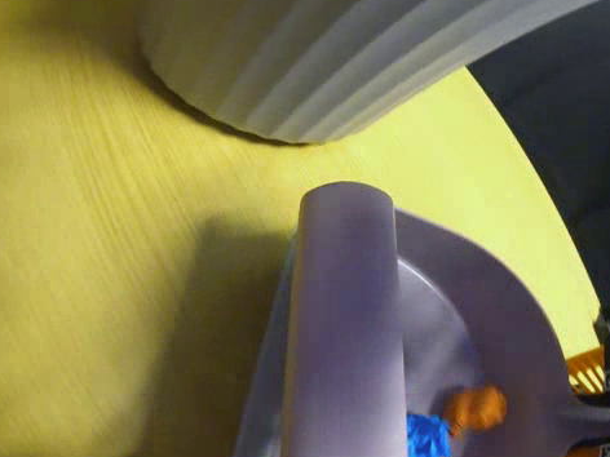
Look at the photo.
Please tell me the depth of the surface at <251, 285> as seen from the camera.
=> Around 22.2 cm.
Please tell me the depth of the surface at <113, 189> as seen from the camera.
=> Around 20.2 cm.
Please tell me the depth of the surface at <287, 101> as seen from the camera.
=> Around 21.0 cm.
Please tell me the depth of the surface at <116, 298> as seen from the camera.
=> Around 18.2 cm.
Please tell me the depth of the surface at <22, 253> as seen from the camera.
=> Around 16.5 cm.
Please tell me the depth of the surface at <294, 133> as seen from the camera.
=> Around 24.4 cm.
